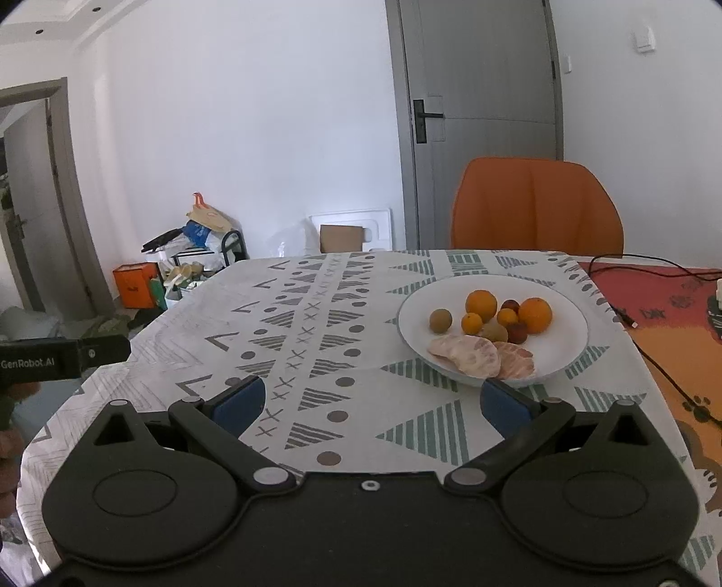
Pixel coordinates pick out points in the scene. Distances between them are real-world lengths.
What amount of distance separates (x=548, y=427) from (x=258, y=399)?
9.9cm

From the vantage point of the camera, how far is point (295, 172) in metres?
1.776

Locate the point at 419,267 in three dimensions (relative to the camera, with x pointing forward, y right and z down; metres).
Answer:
(0.552, 0.080, -0.052)

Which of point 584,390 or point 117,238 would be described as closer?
point 584,390

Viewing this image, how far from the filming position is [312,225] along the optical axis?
186.8 centimetres

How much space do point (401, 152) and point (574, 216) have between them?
110.8 cm

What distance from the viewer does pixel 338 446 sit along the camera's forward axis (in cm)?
25.5

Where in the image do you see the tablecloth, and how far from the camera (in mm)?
[316,325], 427 mm

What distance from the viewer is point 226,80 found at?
1552 millimetres

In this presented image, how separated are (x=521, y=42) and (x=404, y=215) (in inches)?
47.26

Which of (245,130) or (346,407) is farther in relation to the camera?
(245,130)

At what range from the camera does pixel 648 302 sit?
15.43 inches

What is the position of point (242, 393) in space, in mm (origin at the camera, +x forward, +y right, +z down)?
(107, -44, 33)

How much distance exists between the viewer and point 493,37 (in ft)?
4.132

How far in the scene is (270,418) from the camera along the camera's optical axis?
0.290 m

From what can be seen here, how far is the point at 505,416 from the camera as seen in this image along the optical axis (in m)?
0.100

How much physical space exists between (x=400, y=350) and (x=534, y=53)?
1810 millimetres

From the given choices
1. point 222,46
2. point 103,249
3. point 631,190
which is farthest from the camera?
point 103,249
